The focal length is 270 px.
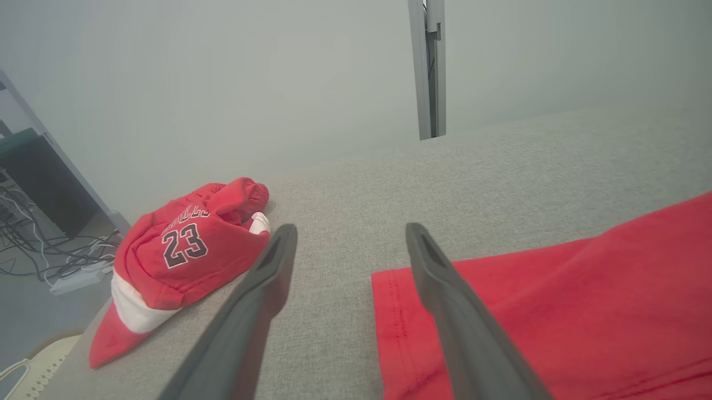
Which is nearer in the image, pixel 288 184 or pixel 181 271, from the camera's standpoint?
pixel 181 271

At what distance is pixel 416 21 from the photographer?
590 mm

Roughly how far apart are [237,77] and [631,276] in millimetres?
723

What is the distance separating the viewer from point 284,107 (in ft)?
2.218

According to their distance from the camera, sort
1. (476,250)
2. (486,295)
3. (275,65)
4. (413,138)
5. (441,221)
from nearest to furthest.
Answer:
(486,295)
(476,250)
(441,221)
(275,65)
(413,138)

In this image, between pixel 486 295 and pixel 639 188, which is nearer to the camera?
pixel 486 295

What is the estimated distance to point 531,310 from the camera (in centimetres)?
15.1

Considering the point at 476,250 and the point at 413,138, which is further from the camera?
the point at 413,138

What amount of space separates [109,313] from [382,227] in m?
0.265

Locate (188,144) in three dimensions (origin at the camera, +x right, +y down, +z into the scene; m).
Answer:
(-0.442, -0.132, 0.716)

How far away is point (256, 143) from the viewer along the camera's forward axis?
725 mm

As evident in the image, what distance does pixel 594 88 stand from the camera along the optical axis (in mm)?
677

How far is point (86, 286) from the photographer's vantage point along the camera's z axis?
3.181 ft

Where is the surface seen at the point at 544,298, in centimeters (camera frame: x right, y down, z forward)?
(10.7, 5.9, 15.3)

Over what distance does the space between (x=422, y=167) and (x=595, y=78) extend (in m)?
0.658

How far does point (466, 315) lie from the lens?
0.214 feet

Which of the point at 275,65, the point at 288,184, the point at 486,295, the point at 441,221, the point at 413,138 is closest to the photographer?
the point at 486,295

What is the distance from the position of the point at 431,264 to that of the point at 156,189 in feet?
3.059

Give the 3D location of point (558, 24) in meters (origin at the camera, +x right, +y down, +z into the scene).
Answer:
(0.455, -0.385, 0.597)

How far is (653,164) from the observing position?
0.835 feet

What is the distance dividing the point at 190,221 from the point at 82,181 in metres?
0.845

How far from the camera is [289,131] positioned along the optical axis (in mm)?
711

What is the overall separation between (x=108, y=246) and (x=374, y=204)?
4.550ft
